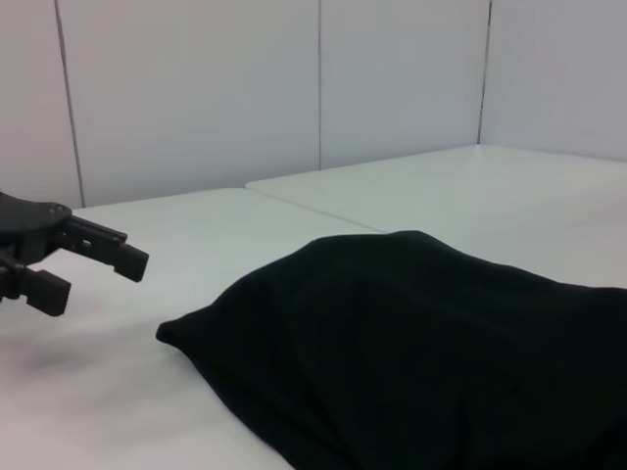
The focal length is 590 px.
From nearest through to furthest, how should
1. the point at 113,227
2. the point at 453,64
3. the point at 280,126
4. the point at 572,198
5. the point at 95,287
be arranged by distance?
the point at 95,287 → the point at 113,227 → the point at 572,198 → the point at 280,126 → the point at 453,64

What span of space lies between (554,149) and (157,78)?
0.73m

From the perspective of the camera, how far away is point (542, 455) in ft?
0.94

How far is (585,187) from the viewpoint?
0.86 m

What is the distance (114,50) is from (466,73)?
684 millimetres

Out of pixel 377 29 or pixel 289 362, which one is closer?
pixel 289 362

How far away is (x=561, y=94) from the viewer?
43.14 inches

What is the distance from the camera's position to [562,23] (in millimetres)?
1069

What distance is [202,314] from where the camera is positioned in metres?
0.42

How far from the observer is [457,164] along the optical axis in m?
1.04

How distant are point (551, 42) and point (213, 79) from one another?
627 mm

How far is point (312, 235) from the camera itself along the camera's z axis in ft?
2.12

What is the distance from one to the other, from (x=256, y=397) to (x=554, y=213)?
0.51 m

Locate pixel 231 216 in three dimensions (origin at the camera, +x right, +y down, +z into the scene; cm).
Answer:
(-10.8, -2.4, 72.3)

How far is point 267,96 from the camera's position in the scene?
945 mm

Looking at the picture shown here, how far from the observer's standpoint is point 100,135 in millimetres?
818

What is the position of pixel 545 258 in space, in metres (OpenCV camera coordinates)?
(0.214, 0.021, 0.567)

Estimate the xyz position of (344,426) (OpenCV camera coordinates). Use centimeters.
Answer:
(1.3, 9.9, 31.0)

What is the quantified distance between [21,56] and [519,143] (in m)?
0.88

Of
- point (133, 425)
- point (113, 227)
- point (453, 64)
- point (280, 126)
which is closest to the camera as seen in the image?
point (133, 425)

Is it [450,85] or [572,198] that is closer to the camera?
[572,198]

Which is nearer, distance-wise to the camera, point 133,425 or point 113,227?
point 133,425

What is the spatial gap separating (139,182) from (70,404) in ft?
1.84
